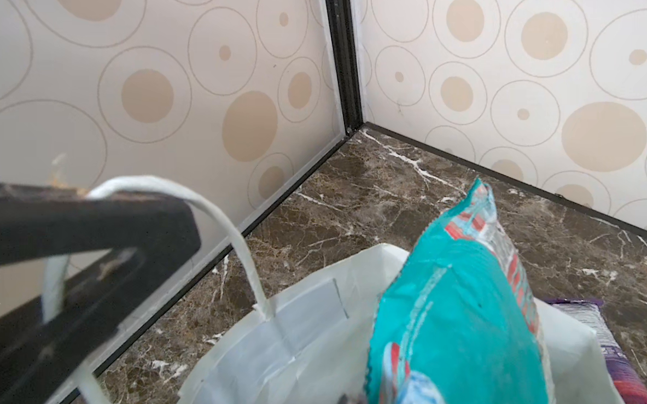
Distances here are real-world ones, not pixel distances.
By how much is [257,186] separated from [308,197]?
9.7 centimetres

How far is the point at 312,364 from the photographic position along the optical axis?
232 millimetres

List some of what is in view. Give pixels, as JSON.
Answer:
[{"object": "teal packet", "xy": [458, 332]}]

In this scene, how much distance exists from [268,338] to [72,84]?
1.144 ft

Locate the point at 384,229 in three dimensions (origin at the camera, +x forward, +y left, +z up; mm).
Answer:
(544, -96, -39)

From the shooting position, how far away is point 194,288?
0.539 meters

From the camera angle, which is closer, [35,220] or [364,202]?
[35,220]

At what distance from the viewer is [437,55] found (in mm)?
561

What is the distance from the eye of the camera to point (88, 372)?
112mm

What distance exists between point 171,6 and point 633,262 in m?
0.646

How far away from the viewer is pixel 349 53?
0.656 m

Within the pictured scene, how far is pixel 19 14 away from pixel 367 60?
460 millimetres

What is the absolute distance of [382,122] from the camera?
730mm

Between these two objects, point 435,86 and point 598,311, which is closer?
point 598,311

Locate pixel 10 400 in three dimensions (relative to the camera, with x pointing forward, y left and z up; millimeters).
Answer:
(97, 69, -42)

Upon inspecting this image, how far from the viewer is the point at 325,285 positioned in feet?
0.656

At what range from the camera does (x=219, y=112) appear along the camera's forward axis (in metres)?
0.547

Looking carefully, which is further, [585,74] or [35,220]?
[585,74]
